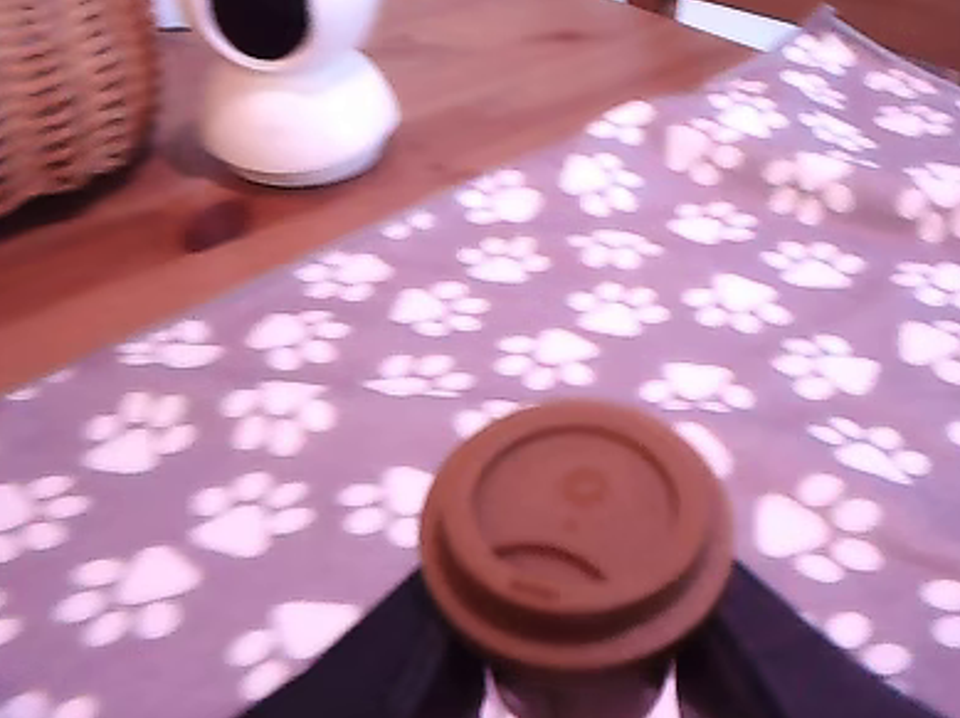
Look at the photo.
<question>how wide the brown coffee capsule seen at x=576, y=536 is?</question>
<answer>Probably around 0.030 m.</answer>
